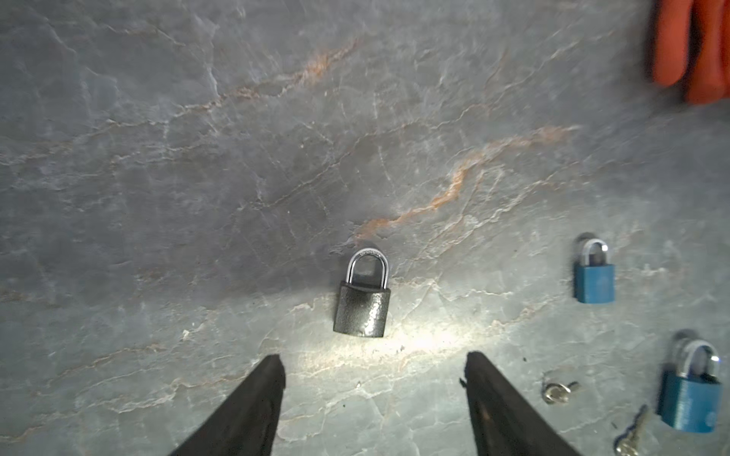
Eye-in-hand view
If someone behind the camera can't find the orange glove located at (x=670, y=38), should I say check to the left or right of the polished metal shackle located at (x=368, y=250)? right
A person facing toward the camera: which side of the orange glove located at (x=670, y=38) is the polished metal shackle located at (x=368, y=250) on for them, right or left? right
